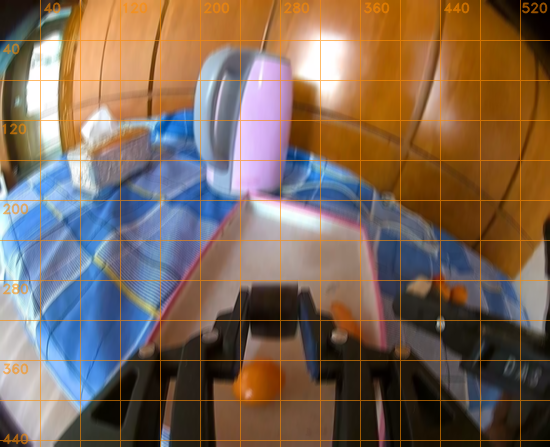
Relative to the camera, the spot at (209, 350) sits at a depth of 2.8 inches.
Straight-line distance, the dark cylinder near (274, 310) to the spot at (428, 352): 9.1 inches.
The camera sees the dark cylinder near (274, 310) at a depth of 4.3 inches.
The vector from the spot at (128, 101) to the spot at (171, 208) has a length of 24.1 inches.
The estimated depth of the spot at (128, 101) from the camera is 19.8 inches.
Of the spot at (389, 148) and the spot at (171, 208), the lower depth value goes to the spot at (171, 208).
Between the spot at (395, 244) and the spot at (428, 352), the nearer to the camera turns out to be the spot at (428, 352).
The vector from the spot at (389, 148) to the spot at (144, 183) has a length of 21.3 inches.
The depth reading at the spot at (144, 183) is 13.6 inches.
